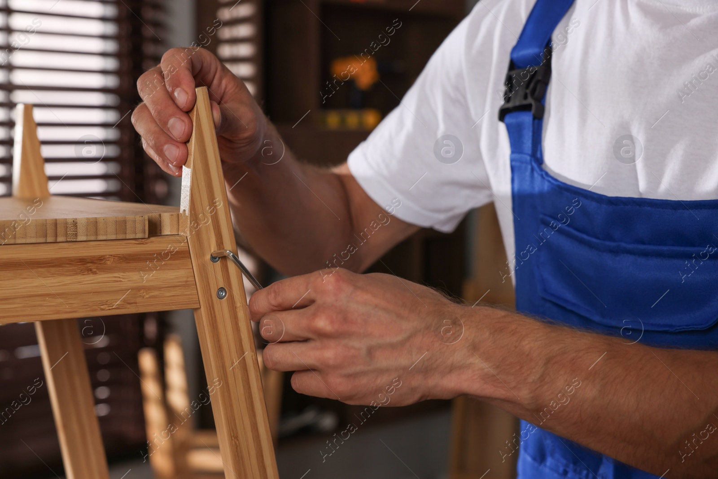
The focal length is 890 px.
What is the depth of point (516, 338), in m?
0.679
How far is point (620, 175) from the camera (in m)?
0.796
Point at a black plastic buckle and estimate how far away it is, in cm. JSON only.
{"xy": [526, 88], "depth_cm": 83.7}
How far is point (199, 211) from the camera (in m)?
0.620
